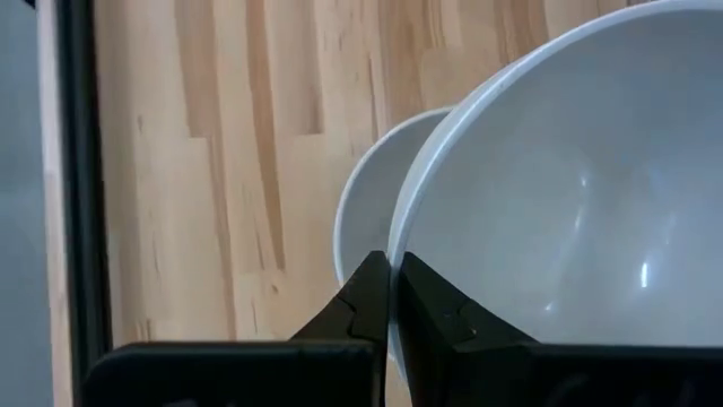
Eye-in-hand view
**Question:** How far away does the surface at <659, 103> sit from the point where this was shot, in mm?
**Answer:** The depth is 120 millimeters.

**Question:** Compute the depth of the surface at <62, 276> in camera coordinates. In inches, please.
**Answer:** I'd estimate 11.1 inches.

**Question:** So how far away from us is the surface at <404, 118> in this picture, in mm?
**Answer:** It's about 331 millimeters away.

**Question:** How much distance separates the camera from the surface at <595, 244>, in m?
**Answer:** Approximately 0.142 meters.

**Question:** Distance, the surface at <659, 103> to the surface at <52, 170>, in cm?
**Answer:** Close to 38.5 centimeters.

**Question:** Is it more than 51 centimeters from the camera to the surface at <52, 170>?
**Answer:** no

